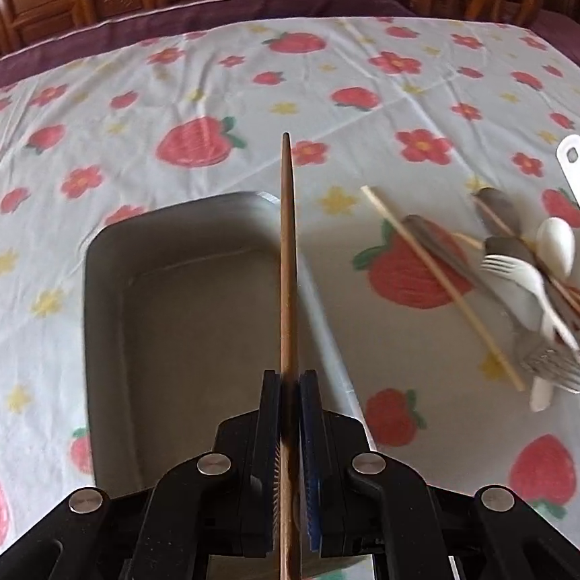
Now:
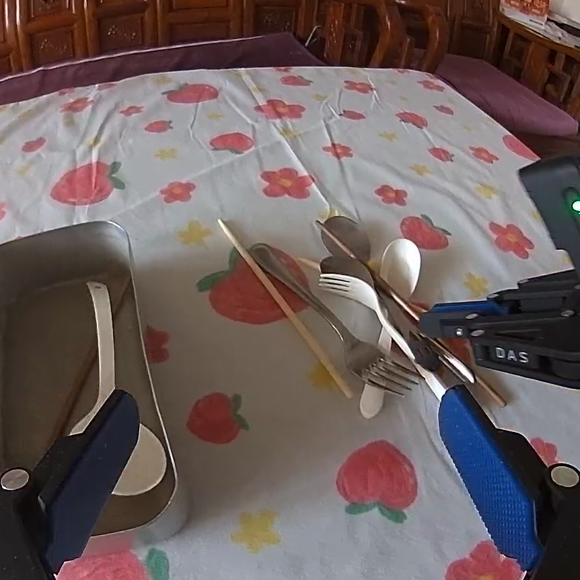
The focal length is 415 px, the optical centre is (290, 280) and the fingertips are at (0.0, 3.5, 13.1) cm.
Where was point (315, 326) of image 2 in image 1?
[483, 310]
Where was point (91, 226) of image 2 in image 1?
[233, 197]
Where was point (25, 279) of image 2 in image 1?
[148, 257]
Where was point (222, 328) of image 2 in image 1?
[387, 314]
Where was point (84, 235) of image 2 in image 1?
[224, 208]
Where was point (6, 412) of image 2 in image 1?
[138, 417]
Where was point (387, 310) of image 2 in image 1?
[549, 295]
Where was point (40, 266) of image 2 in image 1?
[168, 242]
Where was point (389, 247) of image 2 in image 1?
[544, 226]
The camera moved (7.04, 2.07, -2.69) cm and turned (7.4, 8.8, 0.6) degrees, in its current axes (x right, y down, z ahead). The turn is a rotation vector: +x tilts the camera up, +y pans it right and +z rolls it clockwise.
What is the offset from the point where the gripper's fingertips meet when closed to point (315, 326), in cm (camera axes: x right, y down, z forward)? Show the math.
In image 1: (483, 310)
Lens distortion: too large to triangulate
Depth by eye ≈ 29.8 cm
Right of the camera = (x - centre x) × depth / focal length = (315 - 290) × 29.8 / 415 = 1.8 cm
Down from the camera = (y - centre y) × depth / focal length = (326 - 280) × 29.8 / 415 = 3.3 cm
Offset = (right, down, depth) - fingertips = (1.8, 3.3, 29.8) - (0.0, 3.5, 13.1) = (1.8, -0.2, 16.7) cm
Would closing now pinch that exact spot? no
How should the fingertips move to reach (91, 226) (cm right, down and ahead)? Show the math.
In image 1: (233, 197)
Lens distortion: too large to triangulate
Depth by eye ≈ 26.9 cm
Right of the camera ≈ -14.1 cm
Down from the camera ≈ -3.8 cm
Offset = (right, down, depth) - fingertips = (-14.1, -3.8, 26.9) - (0.0, 3.5, 13.1) = (-14.1, -7.3, 13.8) cm
Would closing now pinch that exact spot? no
